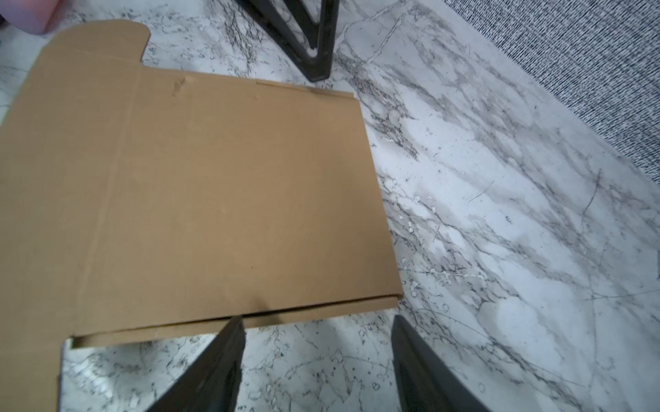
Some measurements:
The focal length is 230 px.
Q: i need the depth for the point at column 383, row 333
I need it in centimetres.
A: 17.2 centimetres.
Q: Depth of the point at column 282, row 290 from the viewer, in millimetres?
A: 116 millimetres.
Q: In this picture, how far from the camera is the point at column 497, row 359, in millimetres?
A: 183 millimetres.
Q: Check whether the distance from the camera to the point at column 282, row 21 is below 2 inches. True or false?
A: False.
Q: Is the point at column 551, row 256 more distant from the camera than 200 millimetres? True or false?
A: True.
